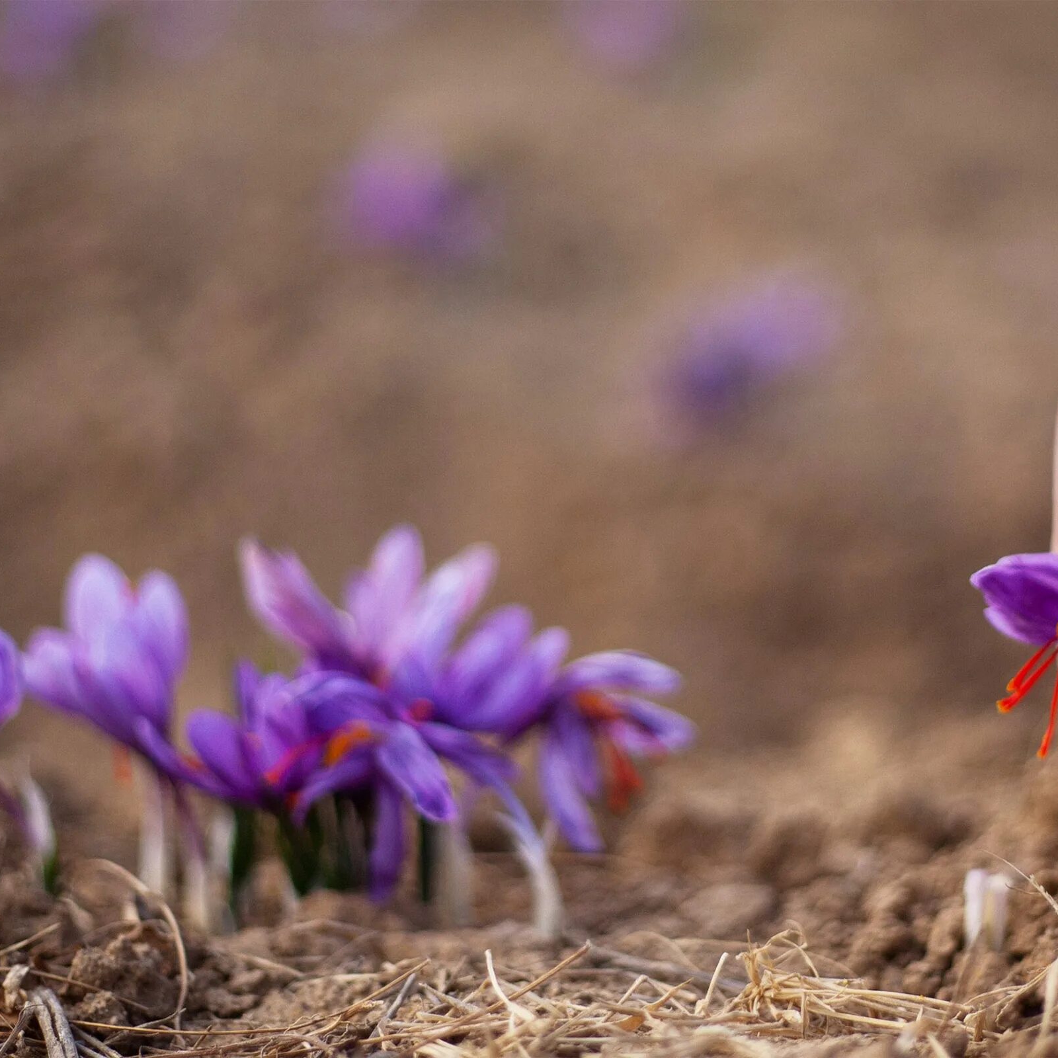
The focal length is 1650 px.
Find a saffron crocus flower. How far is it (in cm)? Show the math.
Pixel: (373, 611)
Endpoints: (248, 605), (477, 605)
Size in pixels = 477 − 248 = 229 px
True size ≈ 5.2 cm
Distance from the camera = focal length × true size / size in pixels = 1650 × 5.2 / 229 = 37.5 cm
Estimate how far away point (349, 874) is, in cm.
37.5
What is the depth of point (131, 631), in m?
0.362
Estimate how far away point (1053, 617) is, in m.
0.300
